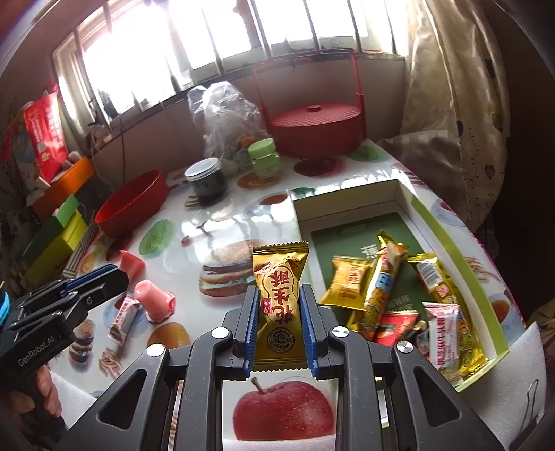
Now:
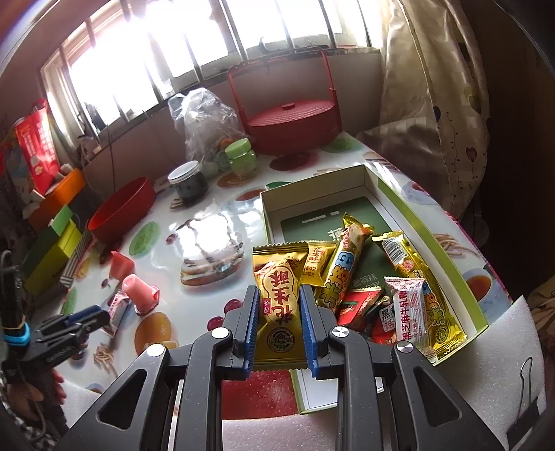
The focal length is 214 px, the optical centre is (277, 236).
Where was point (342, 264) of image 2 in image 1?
[382, 287]
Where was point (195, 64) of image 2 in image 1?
[217, 56]
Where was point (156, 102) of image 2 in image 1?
[173, 93]
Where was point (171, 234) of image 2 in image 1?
[187, 235]
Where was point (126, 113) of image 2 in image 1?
[140, 102]
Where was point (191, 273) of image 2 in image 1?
[211, 282]
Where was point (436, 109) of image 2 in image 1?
[459, 123]
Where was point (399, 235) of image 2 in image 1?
[432, 258]
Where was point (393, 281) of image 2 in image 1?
[431, 307]
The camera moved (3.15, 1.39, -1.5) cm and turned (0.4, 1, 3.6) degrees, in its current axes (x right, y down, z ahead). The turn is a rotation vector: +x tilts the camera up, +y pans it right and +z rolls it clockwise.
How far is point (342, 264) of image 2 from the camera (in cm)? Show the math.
In image 1: (382, 287)
Lens distortion: too large to triangulate
Depth ≈ 17.7 cm
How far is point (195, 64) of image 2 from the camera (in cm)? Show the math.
In image 1: (217, 56)
Lens distortion: too large to triangulate
Depth ≈ 43.2 cm
